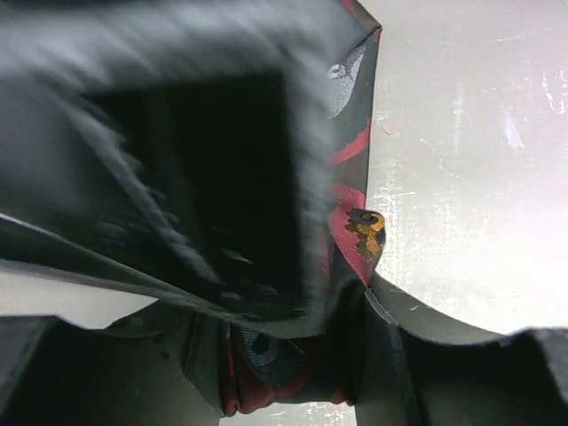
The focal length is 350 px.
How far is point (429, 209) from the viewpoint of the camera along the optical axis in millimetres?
154

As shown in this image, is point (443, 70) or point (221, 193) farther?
point (443, 70)

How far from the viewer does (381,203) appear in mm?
154

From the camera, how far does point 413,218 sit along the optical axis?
15.4 centimetres

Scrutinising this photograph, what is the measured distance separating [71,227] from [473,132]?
155mm

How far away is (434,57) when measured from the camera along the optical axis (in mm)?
150

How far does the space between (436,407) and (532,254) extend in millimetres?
143

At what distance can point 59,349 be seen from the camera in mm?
33

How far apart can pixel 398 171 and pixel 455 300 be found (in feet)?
0.209

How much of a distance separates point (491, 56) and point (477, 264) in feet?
0.300

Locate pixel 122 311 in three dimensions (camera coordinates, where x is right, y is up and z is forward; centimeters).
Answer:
(-7.8, -4.6, 16.0)

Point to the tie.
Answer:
(351, 234)

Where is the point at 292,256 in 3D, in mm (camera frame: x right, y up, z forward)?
(1, -9, 70)

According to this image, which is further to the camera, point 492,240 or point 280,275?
point 492,240

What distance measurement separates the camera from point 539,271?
15.4 cm

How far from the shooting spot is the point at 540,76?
0.490 ft

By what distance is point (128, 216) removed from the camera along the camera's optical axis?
5.8 centimetres

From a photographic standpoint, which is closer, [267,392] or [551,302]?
[267,392]
